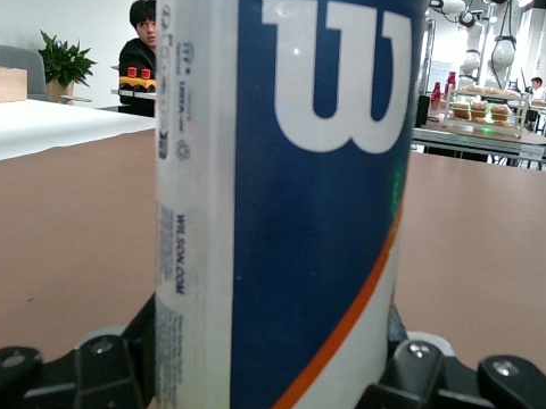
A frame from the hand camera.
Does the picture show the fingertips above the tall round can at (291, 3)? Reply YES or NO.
NO
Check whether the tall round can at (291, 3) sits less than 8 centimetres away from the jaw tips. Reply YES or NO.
NO
